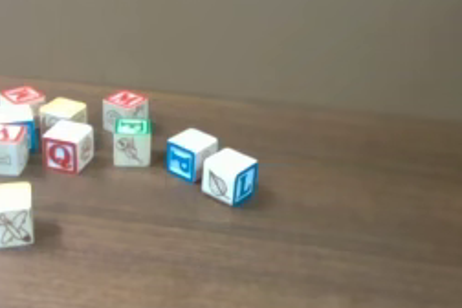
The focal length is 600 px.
Query: Counting pixel columns from the left edge, does the white cube @ (8, 215) come after the middle column?
A) yes
B) no
Result: B) no
Query: Suppose you tipped the photo onto its side so its top edge faced right. Which of the white cube @ (8, 215) or the red-lettered cube @ (68, 140) would sit nearer the right edge?
A) the white cube
B) the red-lettered cube
Result: B) the red-lettered cube
Query: Going from the bottom of the image toward the top, which do you get to later: the red-lettered cube @ (68, 140) or the white cube @ (8, 215)?
A) the red-lettered cube
B) the white cube
Result: A) the red-lettered cube
Query: In photo terms, if a rope tied to the white cube @ (8, 215) is pulled rightwards, does the white cube @ (8, 215) move away from the centre or toward the centre?
A) away from the centre
B) toward the centre
Result: B) toward the centre
